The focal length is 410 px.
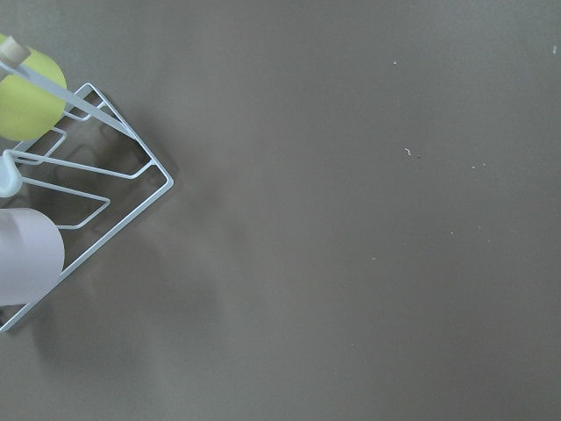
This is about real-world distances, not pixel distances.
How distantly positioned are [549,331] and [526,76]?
235 millimetres

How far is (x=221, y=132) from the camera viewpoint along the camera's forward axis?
1.316 feet

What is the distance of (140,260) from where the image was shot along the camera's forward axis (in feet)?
1.31

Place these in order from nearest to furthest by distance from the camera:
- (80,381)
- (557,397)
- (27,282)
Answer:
(27,282) < (557,397) < (80,381)

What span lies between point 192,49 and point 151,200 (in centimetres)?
15.7

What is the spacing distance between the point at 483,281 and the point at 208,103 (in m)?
0.31

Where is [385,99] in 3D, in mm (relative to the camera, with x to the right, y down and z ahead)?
(100, -108, 390)

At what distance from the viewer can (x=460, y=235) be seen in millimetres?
375

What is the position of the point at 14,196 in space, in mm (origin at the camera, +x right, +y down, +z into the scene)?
(-271, -16, 413)

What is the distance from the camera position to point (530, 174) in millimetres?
373

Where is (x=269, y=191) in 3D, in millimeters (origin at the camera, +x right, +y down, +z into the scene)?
(-11, -21, 393)

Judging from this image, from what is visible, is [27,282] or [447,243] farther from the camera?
[447,243]

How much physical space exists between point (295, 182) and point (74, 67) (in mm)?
258

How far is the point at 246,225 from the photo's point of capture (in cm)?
39.3

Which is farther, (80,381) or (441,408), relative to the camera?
(80,381)

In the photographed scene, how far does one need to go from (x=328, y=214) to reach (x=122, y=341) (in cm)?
23.4

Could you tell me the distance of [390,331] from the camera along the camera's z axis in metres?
0.38

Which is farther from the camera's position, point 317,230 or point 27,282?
point 317,230

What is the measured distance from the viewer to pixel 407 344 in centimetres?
37.2

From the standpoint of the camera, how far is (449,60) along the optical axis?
0.39 m

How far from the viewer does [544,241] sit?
1.208 feet

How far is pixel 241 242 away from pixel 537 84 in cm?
31.5

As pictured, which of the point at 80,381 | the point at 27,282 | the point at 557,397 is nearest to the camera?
the point at 27,282
